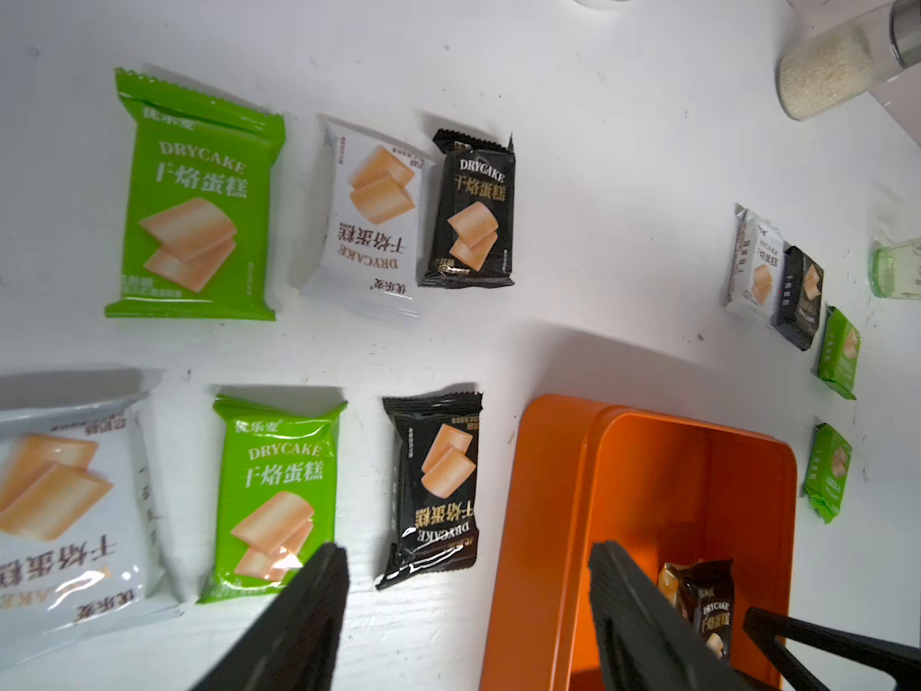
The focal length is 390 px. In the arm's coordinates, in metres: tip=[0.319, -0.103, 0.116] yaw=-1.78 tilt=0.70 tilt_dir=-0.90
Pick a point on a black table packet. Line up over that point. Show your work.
Black table packet: at (433, 483)
Spot straight below the gripper: (368, 459)
Error right in the picture: about 0.027 m
Error up in the picture: about -0.011 m
Picture right, in the arm's axes = (cos(yaw), sin(yaw)) = (cos(-1.78), sin(-1.78)) = (-0.208, -0.978)
Picture up, in the arm's axes = (-sin(yaw), cos(yaw)) = (0.978, -0.208)
Move = error right * picture right + error up * picture up = 0.027 * (-0.208, -0.978) + (-0.011) * (0.978, -0.208) = (-0.016, -0.024) m
Target = tip + move = (0.319, -0.103) + (-0.016, -0.024) = (0.303, -0.127) m
Length of the move = sqrt((-0.016)^2 + (-0.024)^2) = 0.029 m
Lined up before the move (within 0.02 m)? 0.029 >= 0.02, so no
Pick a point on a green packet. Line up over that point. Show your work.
Green packet: at (826, 473)
Spot straight below the gripper: (368, 459)
Error right in the picture: about 0.431 m
Error up in the picture: about -0.057 m
Picture right, in the arm's axes = (cos(yaw), sin(yaw)) = (cos(-1.78), sin(-1.78)) = (-0.208, -0.978)
Picture up, in the arm's axes = (-sin(yaw), cos(yaw)) = (0.978, -0.208)
Move = error right * picture right + error up * picture up = 0.431 * (-0.208, -0.978) + (-0.057) * (0.978, -0.208) = (-0.145, -0.410) m
Target = tip + move = (0.319, -0.103) + (-0.145, -0.410) = (0.174, -0.513) m
Length of the move = sqrt((-0.145)^2 + (-0.410)^2) = 0.435 m
Lined up before the move (within 0.02 m)? 0.435 >= 0.02, so no
